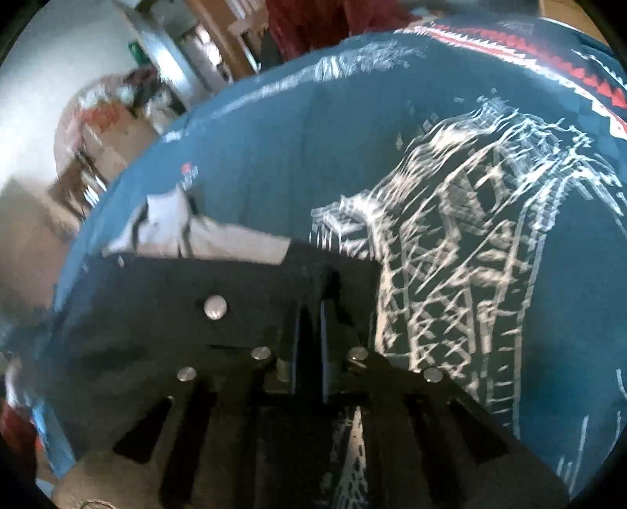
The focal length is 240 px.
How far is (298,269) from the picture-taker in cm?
14.6

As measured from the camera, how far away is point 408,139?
0.173m

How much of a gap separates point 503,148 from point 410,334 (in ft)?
0.486

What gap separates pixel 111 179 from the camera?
1211 mm

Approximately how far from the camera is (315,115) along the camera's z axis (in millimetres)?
279

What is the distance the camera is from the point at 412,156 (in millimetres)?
160

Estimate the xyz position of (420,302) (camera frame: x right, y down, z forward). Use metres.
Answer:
(0.056, 0.026, 0.111)

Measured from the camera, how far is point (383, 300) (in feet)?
0.399

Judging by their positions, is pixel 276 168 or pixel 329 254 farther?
pixel 276 168

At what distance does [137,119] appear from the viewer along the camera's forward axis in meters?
1.231

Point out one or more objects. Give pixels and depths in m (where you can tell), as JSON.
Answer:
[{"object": "button", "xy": [214, 306]}, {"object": "bedspread", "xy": [274, 157], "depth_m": 0.254}, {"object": "trousers", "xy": [137, 313]}]

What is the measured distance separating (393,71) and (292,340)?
40.4 centimetres

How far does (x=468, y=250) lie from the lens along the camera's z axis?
11.0 centimetres

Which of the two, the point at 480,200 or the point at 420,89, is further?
the point at 420,89

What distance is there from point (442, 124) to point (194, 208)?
0.280 meters

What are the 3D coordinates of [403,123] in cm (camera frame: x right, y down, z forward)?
(8.8, -12.0, 19.1)

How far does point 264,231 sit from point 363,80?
0.983 ft

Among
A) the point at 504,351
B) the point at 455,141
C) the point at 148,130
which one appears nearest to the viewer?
the point at 504,351
